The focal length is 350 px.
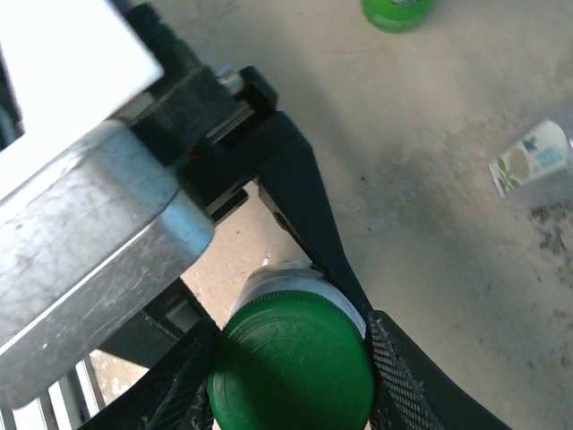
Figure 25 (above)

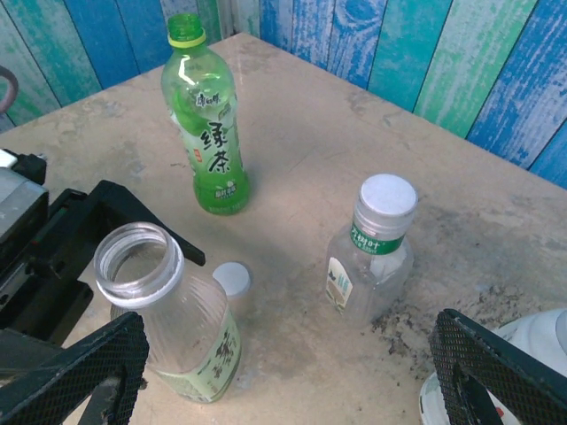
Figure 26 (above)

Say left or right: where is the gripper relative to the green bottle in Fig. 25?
Left
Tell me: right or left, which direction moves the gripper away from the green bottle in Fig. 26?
Right
